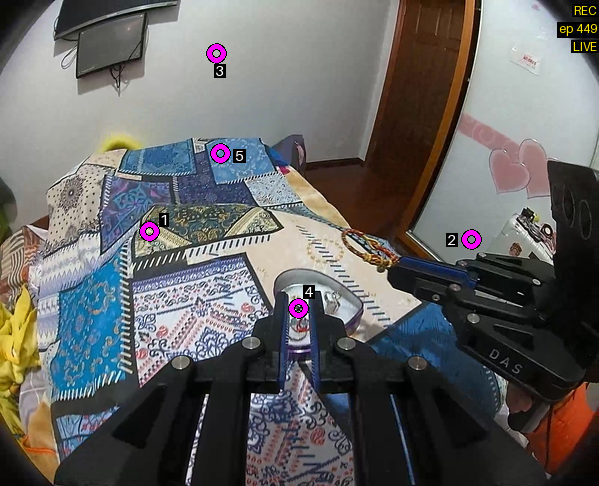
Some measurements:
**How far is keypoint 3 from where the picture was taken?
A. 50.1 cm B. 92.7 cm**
B

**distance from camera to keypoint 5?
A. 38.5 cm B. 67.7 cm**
B

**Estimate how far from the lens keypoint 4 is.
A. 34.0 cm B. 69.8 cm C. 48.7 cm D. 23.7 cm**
D

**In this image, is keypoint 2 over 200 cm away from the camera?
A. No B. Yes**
A

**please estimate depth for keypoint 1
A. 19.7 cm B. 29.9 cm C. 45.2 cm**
B

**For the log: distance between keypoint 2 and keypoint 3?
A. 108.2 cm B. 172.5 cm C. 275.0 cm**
B

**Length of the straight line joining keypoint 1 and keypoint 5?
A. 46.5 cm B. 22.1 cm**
A

